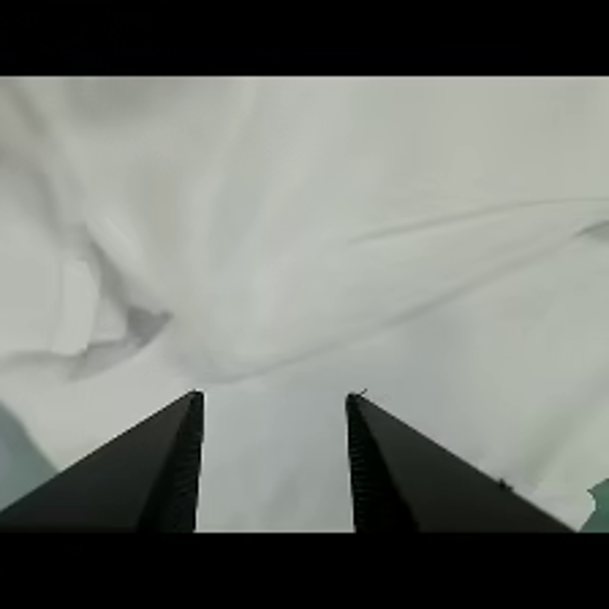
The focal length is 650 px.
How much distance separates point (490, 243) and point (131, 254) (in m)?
0.16

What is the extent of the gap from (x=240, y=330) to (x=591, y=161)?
172mm

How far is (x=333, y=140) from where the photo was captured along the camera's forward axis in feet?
0.75

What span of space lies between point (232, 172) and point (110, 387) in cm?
8.9

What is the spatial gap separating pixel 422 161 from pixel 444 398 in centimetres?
12.4

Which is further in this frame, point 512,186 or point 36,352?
point 512,186

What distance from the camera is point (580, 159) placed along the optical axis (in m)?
0.28

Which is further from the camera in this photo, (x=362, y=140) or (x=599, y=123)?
(x=599, y=123)

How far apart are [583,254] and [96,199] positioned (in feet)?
0.76

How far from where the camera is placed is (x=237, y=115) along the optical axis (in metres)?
0.21

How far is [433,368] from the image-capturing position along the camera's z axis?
306mm

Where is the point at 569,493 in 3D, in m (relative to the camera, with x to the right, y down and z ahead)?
(0.180, 0.112, 0.410)

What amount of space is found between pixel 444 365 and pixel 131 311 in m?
0.15

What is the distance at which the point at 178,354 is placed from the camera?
0.794 feet

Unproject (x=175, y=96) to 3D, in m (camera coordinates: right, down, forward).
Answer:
(-0.033, -0.067, 0.199)

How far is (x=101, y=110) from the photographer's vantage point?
19.2cm

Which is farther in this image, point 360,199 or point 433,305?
point 433,305

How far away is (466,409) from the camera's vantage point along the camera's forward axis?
1.081 ft

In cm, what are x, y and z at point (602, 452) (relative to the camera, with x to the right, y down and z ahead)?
(19.8, 8.6, 40.6)

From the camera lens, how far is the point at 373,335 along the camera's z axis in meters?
0.28

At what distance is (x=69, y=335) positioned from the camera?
22.1 cm
